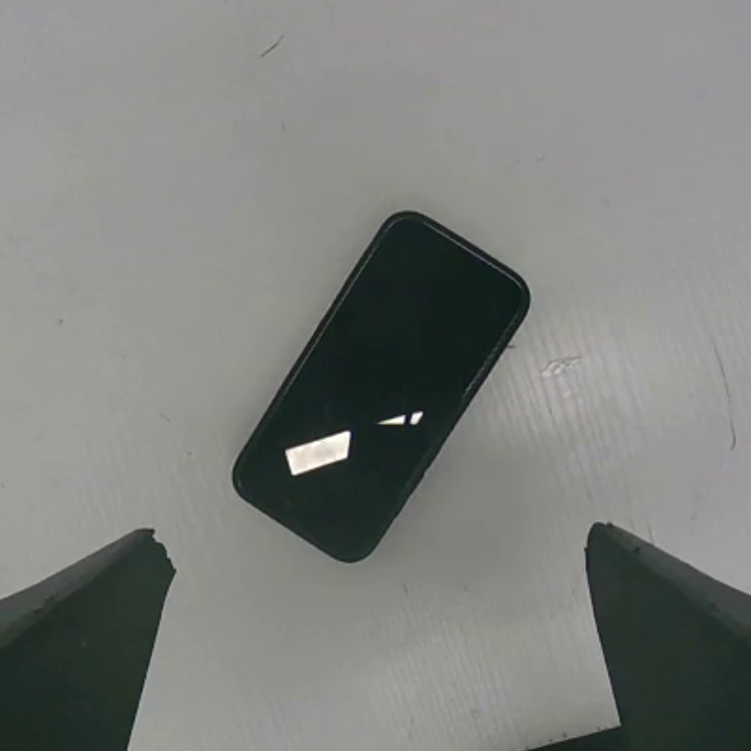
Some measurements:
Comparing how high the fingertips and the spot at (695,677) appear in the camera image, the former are higher.
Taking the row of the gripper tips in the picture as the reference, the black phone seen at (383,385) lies above it.
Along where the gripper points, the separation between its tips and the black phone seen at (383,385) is 0.150 metres.
